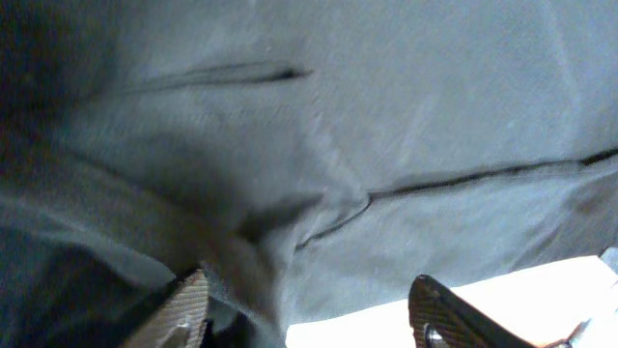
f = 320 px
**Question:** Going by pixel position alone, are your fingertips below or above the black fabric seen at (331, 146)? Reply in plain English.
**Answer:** In the image, the fingertips are below the black fabric seen at (331, 146).

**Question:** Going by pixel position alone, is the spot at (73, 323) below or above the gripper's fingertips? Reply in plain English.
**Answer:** The spot at (73, 323) appears below the gripper's fingertips in the image.

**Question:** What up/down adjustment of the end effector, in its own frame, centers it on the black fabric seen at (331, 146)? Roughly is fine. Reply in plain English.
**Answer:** Looks like 13 mm up.

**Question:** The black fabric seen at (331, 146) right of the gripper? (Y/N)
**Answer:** Y

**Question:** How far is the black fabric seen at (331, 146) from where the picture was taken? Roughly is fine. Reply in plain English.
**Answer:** 166 mm or so.

